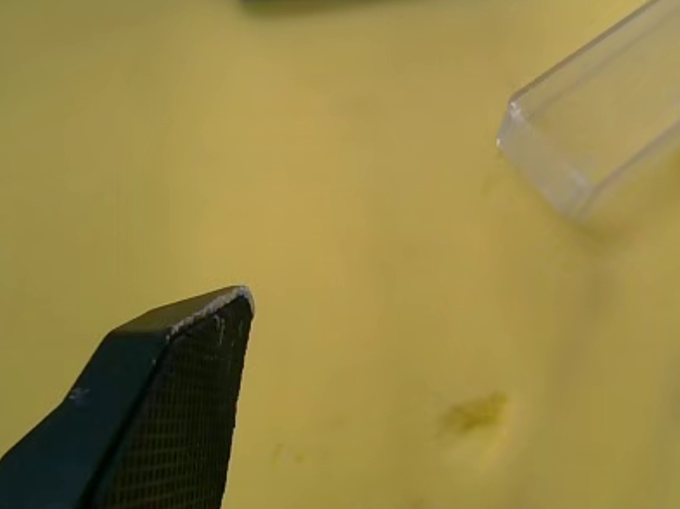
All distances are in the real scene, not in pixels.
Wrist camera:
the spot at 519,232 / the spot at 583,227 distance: 0.7 in
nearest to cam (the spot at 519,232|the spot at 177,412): the spot at 177,412
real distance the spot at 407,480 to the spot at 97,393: 4.1 in
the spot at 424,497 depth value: 6.1 in
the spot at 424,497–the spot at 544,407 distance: 1.4 in
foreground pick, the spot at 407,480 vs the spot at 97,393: the spot at 97,393
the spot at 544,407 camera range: 6.3 in
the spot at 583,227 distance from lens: 6.9 in
